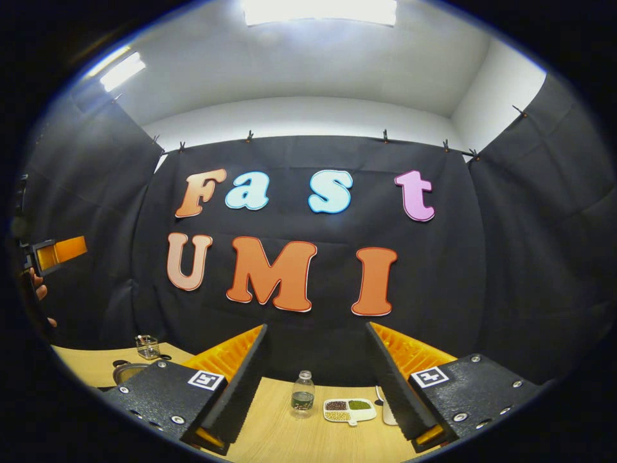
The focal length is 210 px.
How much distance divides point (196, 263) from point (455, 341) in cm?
111.4

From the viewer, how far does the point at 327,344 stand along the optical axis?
0.63 meters

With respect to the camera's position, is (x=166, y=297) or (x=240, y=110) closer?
(x=166, y=297)

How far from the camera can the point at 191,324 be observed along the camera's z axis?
71.2 cm

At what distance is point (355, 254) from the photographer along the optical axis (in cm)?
73.4

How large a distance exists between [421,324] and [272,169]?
3.117 ft

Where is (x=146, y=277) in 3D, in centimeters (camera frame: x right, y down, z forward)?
(-77.1, 22.3, 76.6)

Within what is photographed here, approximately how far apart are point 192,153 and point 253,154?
0.40 m

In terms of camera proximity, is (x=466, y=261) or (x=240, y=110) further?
(x=240, y=110)

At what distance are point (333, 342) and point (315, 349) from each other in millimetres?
70

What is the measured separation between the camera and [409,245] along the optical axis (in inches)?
28.62

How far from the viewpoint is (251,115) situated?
1.70 meters

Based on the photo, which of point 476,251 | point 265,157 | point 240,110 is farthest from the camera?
point 240,110

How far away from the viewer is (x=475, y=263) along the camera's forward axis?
65.8cm

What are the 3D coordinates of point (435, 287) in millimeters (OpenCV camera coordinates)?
(475, 224, 662)

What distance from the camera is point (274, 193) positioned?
0.87 meters

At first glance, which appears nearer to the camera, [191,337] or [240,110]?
[191,337]

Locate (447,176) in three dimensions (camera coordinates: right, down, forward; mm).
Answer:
(647, -312, 817)

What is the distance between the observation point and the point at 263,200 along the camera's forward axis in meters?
0.87

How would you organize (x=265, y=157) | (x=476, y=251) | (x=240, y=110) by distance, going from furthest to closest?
(x=240, y=110) > (x=265, y=157) > (x=476, y=251)

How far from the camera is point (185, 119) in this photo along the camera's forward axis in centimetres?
169.4

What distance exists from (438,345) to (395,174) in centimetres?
81.3

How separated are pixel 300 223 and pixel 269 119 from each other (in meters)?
1.45
